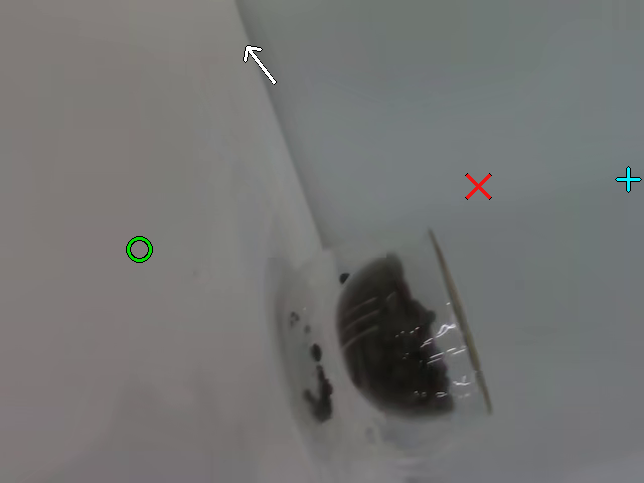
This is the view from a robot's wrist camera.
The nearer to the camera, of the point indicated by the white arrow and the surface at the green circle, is the surface at the green circle.
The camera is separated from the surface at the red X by 0.482 m.
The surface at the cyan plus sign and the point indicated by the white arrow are 0.306 m apart.
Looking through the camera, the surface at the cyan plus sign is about 0.479 m away.
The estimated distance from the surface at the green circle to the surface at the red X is 0.362 m.
